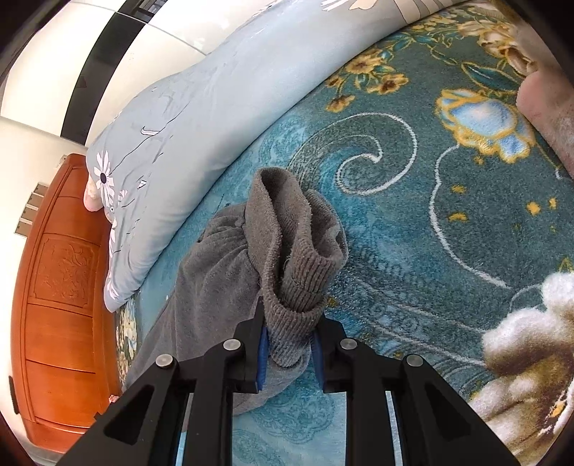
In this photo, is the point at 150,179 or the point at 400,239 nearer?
the point at 400,239

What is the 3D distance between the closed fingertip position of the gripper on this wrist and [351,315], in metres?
0.043

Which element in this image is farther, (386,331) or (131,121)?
(131,121)

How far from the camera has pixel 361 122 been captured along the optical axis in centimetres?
16.1

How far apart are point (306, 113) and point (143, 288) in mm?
531

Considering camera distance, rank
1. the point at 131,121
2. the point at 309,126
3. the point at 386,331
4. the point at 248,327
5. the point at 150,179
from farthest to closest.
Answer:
the point at 131,121
the point at 150,179
the point at 309,126
the point at 386,331
the point at 248,327

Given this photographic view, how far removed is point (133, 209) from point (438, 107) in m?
0.724

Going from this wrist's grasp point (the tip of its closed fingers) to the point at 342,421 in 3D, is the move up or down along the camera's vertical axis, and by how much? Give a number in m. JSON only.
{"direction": "down", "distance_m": 0.084}

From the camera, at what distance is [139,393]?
1.88 inches

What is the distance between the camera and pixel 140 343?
449mm

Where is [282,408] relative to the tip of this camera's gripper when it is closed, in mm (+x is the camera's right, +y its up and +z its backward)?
(-4, -98, -18)

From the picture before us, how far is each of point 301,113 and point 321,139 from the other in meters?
0.062

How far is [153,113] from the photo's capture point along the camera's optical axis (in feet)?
2.063

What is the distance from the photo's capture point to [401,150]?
5.22 inches

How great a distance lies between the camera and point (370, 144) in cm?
15.2

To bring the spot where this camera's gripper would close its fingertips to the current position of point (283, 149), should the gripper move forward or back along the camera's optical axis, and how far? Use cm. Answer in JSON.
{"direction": "forward", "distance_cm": 9.1}

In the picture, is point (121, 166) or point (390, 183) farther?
point (121, 166)

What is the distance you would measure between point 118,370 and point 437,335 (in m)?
1.080

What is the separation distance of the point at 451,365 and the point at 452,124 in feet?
0.516

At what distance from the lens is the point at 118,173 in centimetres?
63.7

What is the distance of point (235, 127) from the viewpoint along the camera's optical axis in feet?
0.788

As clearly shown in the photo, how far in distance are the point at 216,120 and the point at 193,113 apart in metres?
0.217

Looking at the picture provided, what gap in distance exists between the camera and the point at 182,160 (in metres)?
0.331

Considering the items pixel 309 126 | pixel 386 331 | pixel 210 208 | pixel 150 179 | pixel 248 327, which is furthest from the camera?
pixel 150 179

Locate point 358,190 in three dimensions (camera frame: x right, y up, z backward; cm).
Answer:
(5.3, 4.2, -15.2)

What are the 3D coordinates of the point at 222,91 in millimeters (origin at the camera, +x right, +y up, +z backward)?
(-114, 279, -312)

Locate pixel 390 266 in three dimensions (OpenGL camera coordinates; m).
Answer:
(0.064, -0.012, -0.125)
